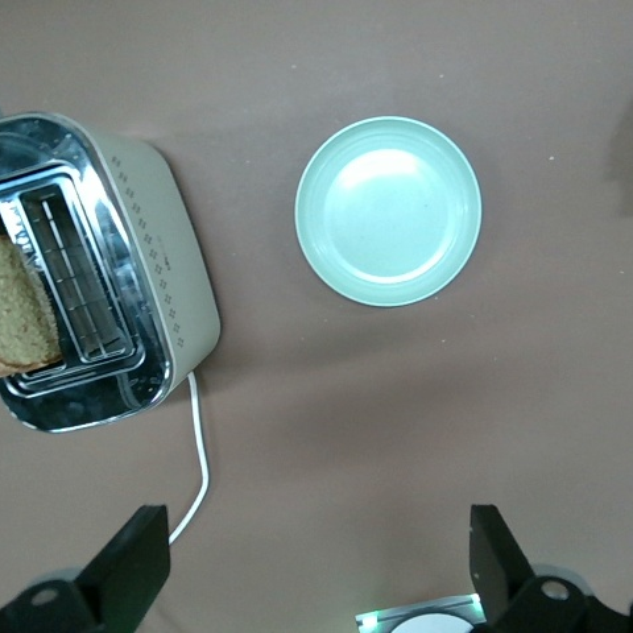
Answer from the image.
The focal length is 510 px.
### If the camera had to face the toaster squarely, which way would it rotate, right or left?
left

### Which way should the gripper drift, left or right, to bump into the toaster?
left

